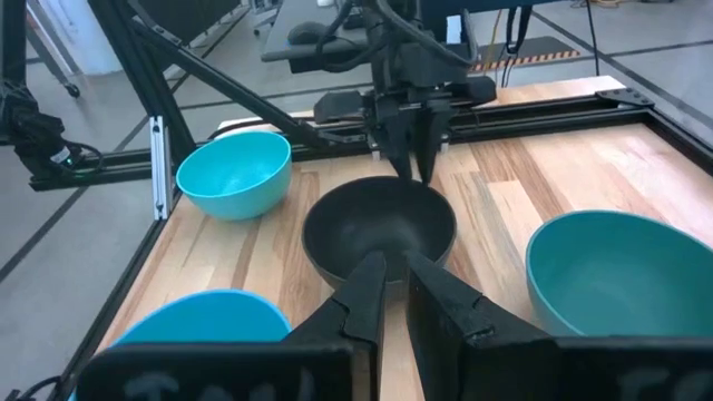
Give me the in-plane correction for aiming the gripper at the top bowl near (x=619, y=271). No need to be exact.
The offset is 24 centimeters to the right and 12 centimeters down.
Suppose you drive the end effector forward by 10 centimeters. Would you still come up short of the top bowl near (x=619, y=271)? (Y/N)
Y
